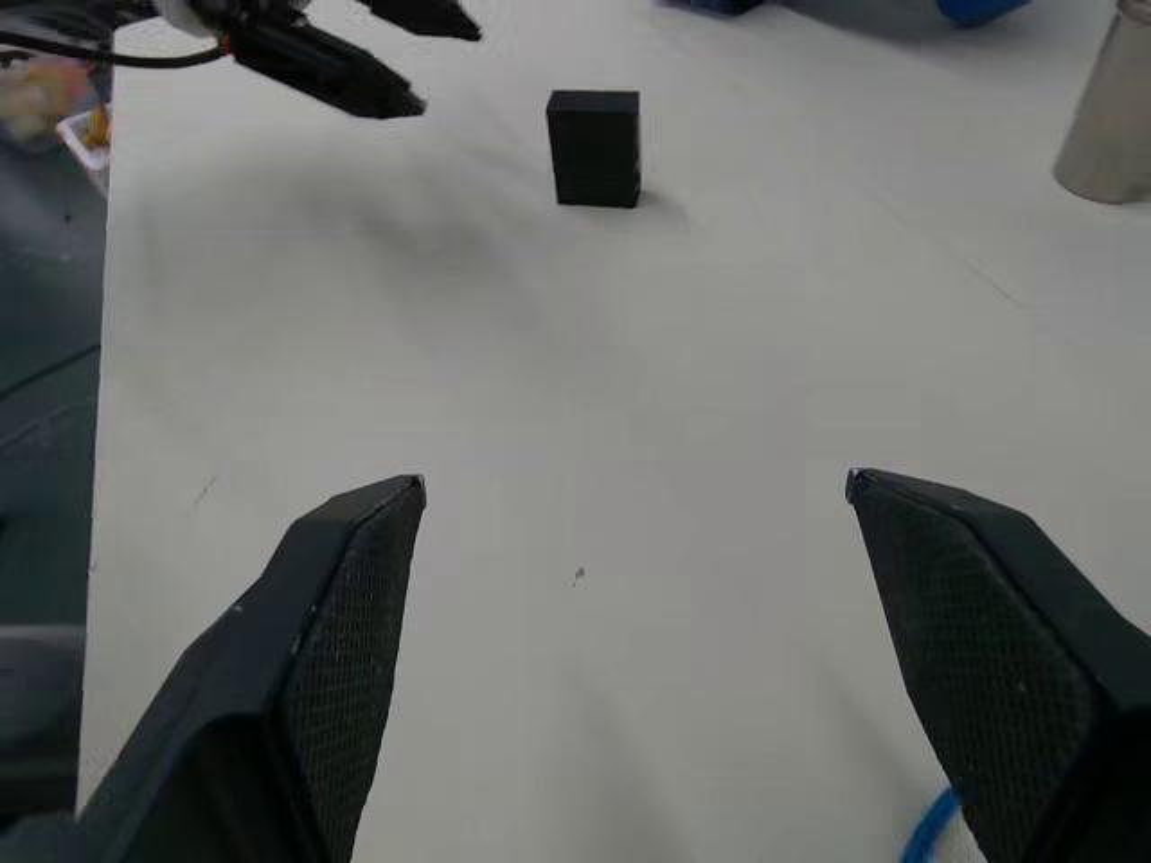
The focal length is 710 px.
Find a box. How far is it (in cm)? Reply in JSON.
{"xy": [594, 150], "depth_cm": 34.3}
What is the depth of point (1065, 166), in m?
0.356
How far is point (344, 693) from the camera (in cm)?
6.9
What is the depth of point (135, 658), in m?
0.222
